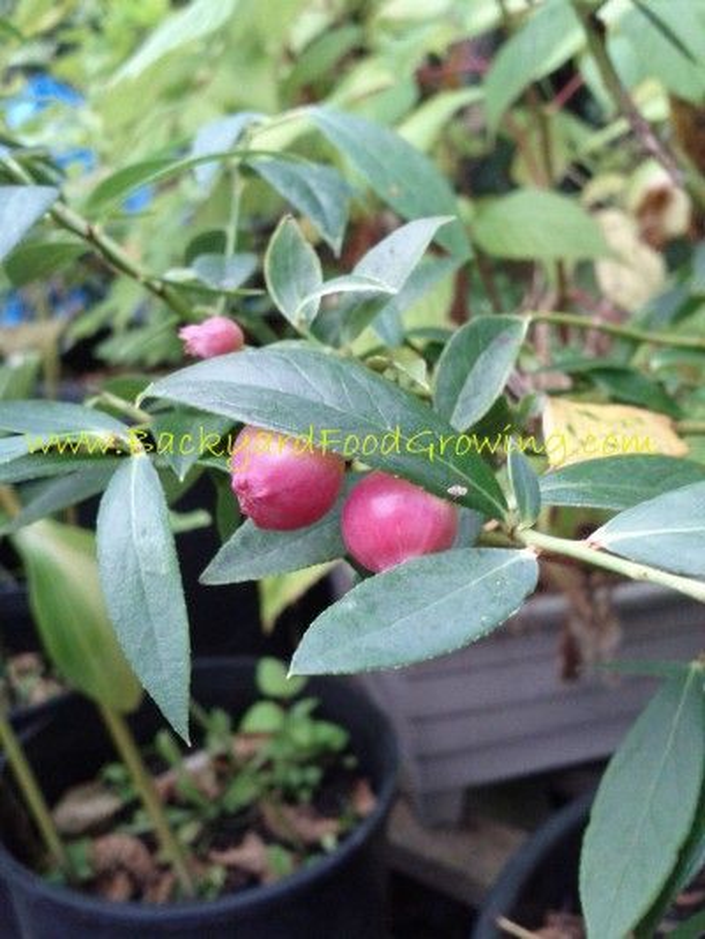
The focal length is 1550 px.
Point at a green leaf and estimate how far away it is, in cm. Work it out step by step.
Location: (337, 411)
Opposite edges: (175, 372), (499, 488)
Size in the image = √((499 - 175)² + (488 - 372)²) = 344 px
Actual size ≈ 4.1 cm
Depth = focal length × actual size / size in the image = 1550 × 4.1 / 344 = 18.5 cm
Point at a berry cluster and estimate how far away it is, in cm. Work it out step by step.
Location: (316, 490)
Opposite edges: (233, 462), (452, 541)
Size in the image = √((452 - 233)² + (541 - 462)²) = 233 px
Actual size ≈ 2.8 cm
Depth = focal length × actual size / size in the image = 1550 × 2.8 / 233 = 18.6 cm
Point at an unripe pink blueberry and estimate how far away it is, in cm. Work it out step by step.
Location: (395, 522)
Opposite edges: (342, 520), (457, 524)
Size in the image = √((457 - 342)² + (524 - 520)²) = 115 px
Actual size ≈ 1.4 cm
Depth = focal length × actual size / size in the image = 1550 × 1.4 / 115 = 18.9 cm
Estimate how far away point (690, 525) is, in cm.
18.4
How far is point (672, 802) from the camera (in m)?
0.22
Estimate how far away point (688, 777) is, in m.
0.22
